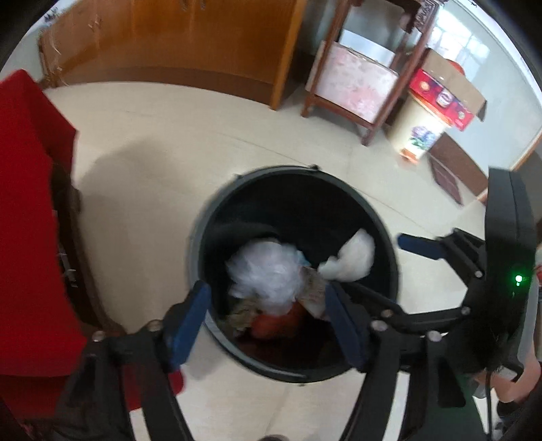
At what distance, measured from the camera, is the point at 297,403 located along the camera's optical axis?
0.32 metres

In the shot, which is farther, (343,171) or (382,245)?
(343,171)

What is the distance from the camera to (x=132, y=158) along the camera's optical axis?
522 mm

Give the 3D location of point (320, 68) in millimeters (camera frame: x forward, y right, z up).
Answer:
(545, 197, 577)

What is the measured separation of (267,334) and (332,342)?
0.13 meters

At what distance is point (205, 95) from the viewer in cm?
72.7

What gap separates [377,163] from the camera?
70.6 centimetres

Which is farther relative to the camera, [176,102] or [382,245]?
[176,102]

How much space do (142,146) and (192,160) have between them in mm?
201

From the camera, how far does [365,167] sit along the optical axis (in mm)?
672

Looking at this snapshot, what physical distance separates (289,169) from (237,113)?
0.58 metres

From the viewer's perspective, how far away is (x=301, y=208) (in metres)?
0.32

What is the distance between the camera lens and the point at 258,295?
0.33 meters

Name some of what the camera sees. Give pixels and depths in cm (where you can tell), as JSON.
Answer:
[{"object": "blurred white plastic bag", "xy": [267, 271], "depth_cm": 32.0}, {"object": "red box", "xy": [444, 98]}, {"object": "wooden cabinet", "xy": [175, 37]}, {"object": "black round bin", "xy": [316, 215], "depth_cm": 32.3}, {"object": "red cloth", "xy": [30, 203]}, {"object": "floral pail", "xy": [420, 129], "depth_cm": 63.2}]

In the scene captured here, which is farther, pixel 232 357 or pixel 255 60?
pixel 255 60

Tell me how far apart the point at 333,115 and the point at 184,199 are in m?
0.75

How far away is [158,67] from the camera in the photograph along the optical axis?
66.6cm

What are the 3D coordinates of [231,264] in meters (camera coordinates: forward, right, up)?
(0.338, -0.056, -0.055)
